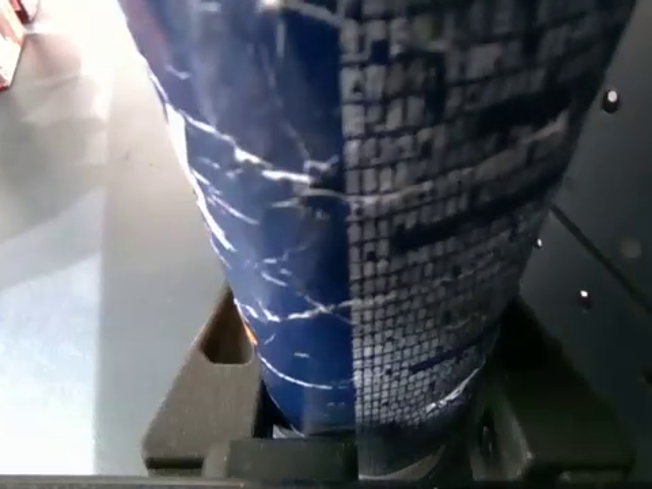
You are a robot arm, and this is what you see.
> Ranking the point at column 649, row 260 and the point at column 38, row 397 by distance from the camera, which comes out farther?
That would be the point at column 38, row 397.
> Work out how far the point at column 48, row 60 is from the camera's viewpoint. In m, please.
About 0.338 meters from the camera.
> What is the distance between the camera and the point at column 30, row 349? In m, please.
I'd estimate 0.180 meters.
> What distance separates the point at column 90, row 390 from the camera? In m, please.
Close to 0.168 meters.
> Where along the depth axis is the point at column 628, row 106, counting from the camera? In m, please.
I'd say 0.100 meters.
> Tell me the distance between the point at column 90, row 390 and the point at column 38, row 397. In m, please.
Just about 0.019 meters.
